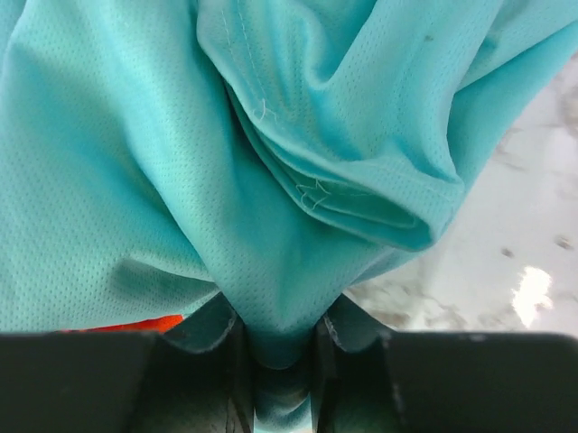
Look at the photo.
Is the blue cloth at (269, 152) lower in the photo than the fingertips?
No.
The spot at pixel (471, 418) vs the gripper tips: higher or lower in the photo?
In the photo, the spot at pixel (471, 418) appears lower than the gripper tips.
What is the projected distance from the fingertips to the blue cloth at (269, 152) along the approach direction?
0.8 cm in the pointing direction.
